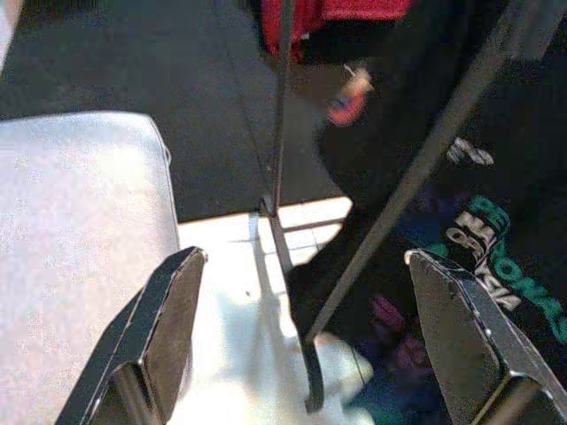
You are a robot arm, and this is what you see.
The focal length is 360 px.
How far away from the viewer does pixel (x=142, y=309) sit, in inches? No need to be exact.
Its depth is about 3 in.
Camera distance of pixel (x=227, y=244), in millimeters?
Looks like 956 mm.
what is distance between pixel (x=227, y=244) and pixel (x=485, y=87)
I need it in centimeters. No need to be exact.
I'd say 81 cm.
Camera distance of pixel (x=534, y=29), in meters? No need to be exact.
0.17 m.
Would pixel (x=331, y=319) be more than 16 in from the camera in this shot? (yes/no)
Yes.
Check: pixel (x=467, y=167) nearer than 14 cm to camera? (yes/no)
No.
